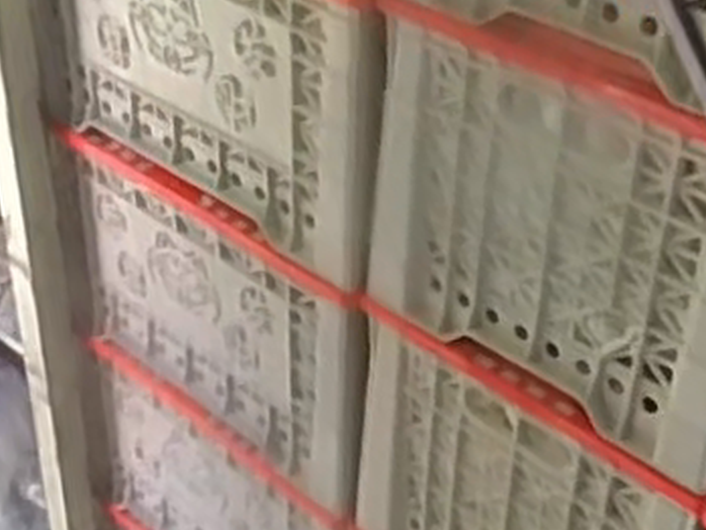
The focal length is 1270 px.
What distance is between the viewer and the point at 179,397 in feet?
4.017

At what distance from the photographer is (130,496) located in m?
1.404

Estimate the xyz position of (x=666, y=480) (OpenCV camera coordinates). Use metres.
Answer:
(0.194, 0.133, 0.793)

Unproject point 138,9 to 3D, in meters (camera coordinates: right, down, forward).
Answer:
(-0.172, -0.205, 1.008)

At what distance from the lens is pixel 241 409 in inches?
44.93

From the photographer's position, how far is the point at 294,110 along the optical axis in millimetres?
911

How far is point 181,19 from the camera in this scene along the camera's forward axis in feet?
3.189

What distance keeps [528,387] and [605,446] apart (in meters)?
0.067

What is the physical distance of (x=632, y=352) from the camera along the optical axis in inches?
31.06

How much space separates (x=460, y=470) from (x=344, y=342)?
0.431 feet

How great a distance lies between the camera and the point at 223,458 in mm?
1216

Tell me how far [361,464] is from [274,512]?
0.177 metres

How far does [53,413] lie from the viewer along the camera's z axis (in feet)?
4.417

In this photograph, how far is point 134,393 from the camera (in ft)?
4.251

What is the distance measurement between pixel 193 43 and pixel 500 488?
0.409 meters

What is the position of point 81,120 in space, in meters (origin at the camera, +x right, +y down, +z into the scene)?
(-0.242, -0.129, 1.122)
